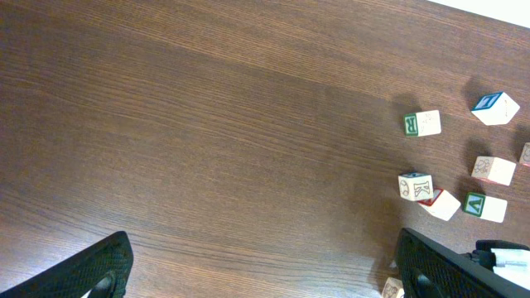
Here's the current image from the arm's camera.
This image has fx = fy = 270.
Relative to the bottom block at pixel [486, 207], does the gripper go toward or away from it when sliding slightly left in the camera's view?
Answer: away from
Suppose the right side of the image were blacked out. Would the top block at pixel [495, 108] be hidden?
Answer: yes
